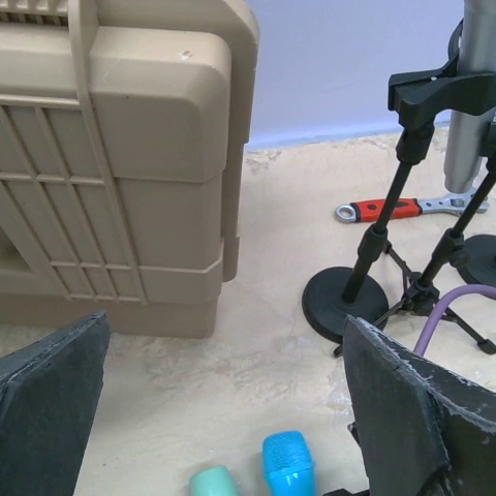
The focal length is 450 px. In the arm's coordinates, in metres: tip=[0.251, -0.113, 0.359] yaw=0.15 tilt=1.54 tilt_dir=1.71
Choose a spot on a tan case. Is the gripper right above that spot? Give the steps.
Tan case: pixel (53, 111)
Spot straight below the gripper: below the image
Gap right in the image ≈ -0.073 m
Gap up in the image ≈ 0.082 m
Image right, in the arm's axes = (cos(yaw), sin(yaw)) = (cos(0.15), sin(0.15)) = (0.989, 0.149)
Image up, in the arm's axes = (-sin(yaw), cos(yaw)) = (-0.149, 0.989)
Move = gap right × image right + gap up × image up = -0.073 × (0.989, 0.149) + 0.082 × (-0.149, 0.989) = (-0.084, 0.070) m
Target = tip + move = (0.251, -0.113) + (-0.084, 0.070) = (0.167, -0.043) m
Length of the move = √((-0.084)² + 0.070²) = 0.109 m
Lined up (within 0.02 m)? 0.109 ≥ 0.02, so no
